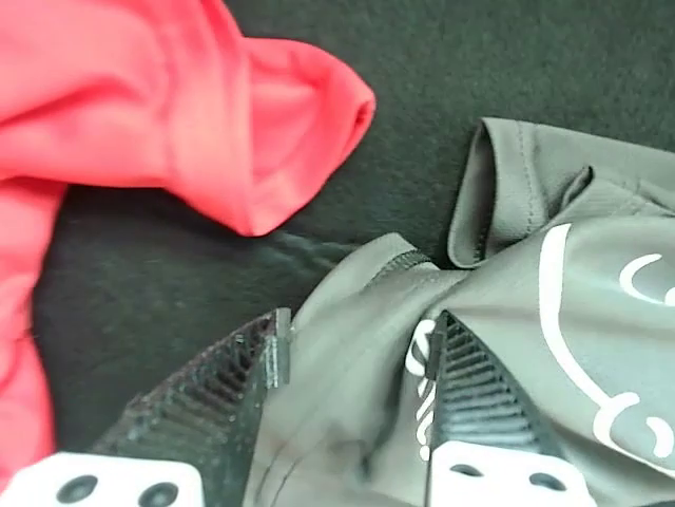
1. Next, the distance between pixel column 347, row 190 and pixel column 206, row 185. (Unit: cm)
Roughly 4.9 cm.
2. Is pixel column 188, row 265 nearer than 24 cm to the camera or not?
Yes.
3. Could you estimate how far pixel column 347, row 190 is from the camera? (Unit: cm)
Roughly 17.0 cm.
